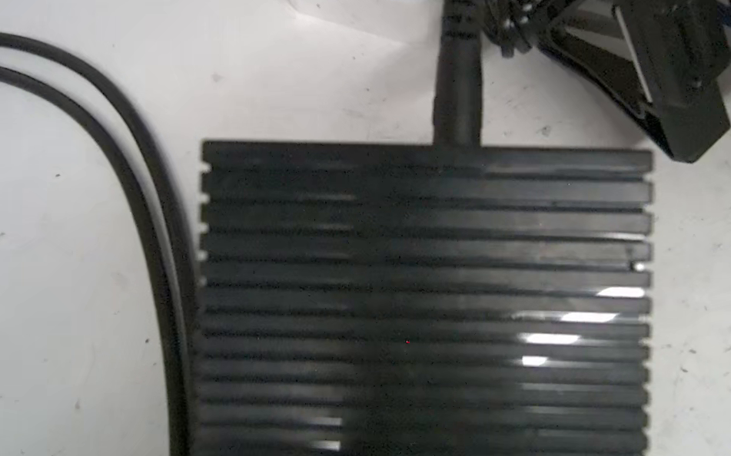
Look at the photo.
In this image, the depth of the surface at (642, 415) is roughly 3 in.
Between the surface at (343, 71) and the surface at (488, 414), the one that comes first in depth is the surface at (488, 414).
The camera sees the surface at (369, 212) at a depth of 3 in.
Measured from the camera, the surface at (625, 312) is 3 in away.
